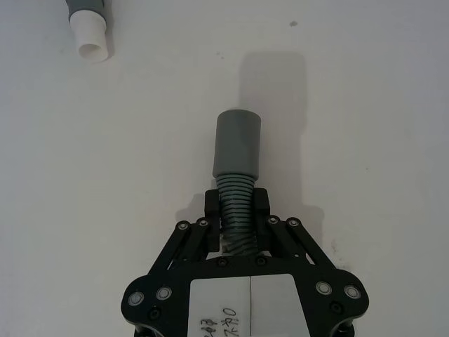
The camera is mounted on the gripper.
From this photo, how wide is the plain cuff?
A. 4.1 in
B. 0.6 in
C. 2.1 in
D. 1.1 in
D
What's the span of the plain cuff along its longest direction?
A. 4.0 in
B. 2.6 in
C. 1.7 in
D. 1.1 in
C
